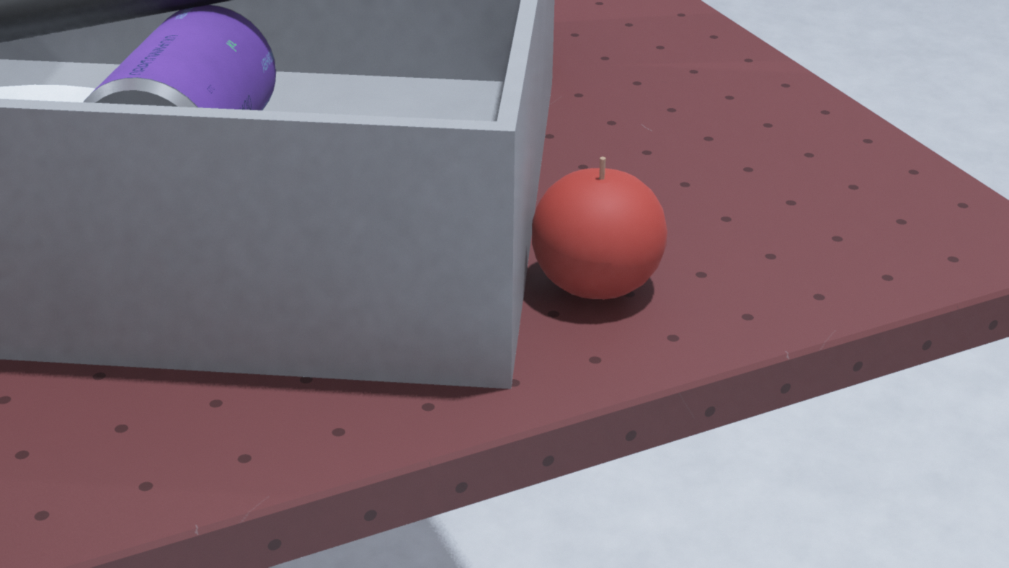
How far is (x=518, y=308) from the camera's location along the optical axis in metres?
0.64

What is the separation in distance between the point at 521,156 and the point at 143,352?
0.590 feet

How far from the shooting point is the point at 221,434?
591 millimetres

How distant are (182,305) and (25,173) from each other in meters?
0.08

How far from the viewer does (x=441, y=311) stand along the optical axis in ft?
1.97

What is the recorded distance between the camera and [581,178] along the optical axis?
25.87 inches

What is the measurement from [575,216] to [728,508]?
108.9cm

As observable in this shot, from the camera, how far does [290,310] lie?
0.61 m

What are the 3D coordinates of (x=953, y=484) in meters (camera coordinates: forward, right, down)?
(1.710, 0.519, 0.232)

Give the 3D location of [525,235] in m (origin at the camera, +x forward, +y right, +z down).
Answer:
(0.669, 0.010, -0.022)

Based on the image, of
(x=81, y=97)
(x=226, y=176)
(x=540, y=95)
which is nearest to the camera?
(x=226, y=176)

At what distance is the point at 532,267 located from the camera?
2.293 ft

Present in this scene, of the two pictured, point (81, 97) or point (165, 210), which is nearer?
point (165, 210)

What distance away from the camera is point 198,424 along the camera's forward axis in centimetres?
59.6

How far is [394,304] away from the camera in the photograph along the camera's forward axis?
60.0 cm

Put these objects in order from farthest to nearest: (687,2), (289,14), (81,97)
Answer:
(687,2) → (289,14) → (81,97)

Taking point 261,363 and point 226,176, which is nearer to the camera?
point 226,176

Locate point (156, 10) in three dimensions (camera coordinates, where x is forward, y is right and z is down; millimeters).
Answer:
(735, -173, -136)

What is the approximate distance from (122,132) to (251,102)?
0.15 meters

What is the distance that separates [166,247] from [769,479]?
1.23m

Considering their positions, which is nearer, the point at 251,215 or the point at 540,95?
the point at 251,215

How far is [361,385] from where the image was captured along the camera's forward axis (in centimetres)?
61.9

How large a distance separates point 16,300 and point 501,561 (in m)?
1.04
